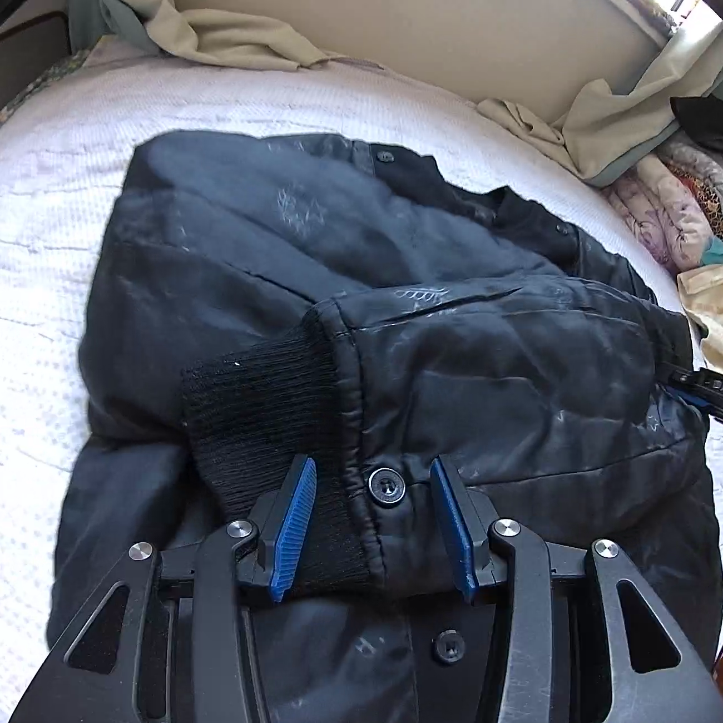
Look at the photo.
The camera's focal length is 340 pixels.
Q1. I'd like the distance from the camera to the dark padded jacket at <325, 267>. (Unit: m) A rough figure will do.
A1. About 0.14 m

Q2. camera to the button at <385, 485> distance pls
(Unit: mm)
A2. About 108 mm

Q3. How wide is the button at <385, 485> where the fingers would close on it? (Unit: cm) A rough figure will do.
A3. About 1 cm

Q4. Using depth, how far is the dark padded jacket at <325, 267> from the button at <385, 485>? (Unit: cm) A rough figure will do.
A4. About 10 cm

